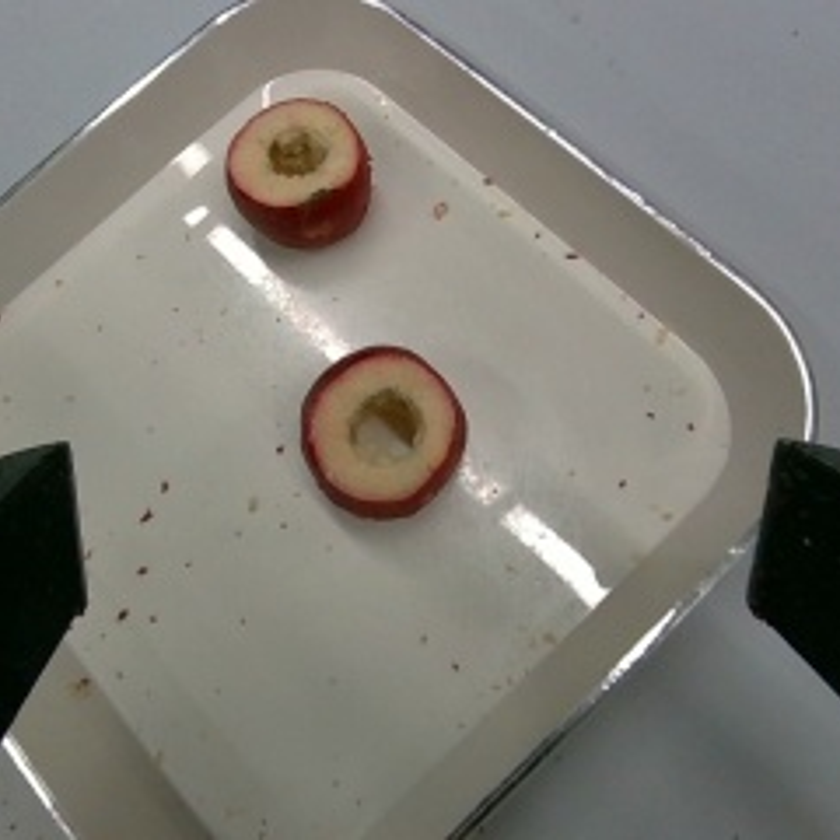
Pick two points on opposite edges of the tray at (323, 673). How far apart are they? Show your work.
True size ~ 15.1 cm
Edge pixels: (29, 176), (573, 720)
Size in pixels = sqrt((573 - 29)**2 + (720 - 176)**2) = 769 px
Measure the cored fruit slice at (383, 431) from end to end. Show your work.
True size ~ 2.9 cm
Edge pixels: (383, 348), (383, 516)
Size in pixels = 516 - 348 = 168 px
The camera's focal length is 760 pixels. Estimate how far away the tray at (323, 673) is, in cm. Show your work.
Distance from the camera = focal length * true size / size in pixels = 760 * 15.1 / 769 = 14.9 cm
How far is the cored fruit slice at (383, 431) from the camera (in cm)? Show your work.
Distance from the camera = focal length * true size / size in pixels = 760 * 2.9 / 168 = 13.1 cm
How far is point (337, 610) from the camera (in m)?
0.145
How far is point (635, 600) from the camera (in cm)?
13.1
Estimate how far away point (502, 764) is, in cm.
12.2
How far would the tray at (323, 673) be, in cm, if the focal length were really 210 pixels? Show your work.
Distance from the camera = focal length * true size / size in pixels = 210 * 15.1 / 769 = 4.1 cm
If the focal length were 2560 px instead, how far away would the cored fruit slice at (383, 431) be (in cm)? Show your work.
Distance from the camera = focal length * true size / size in pixels = 2560 * 2.9 / 168 = 44.2 cm
